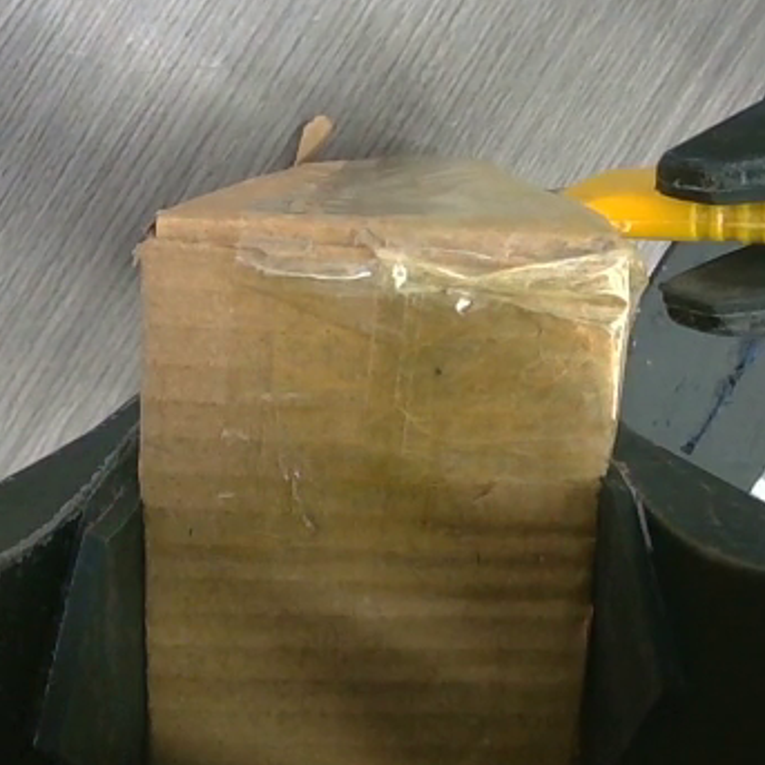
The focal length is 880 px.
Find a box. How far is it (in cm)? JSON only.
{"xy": [382, 340], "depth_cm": 9.0}
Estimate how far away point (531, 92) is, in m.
0.288
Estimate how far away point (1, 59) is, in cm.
22.8
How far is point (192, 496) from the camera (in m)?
0.093
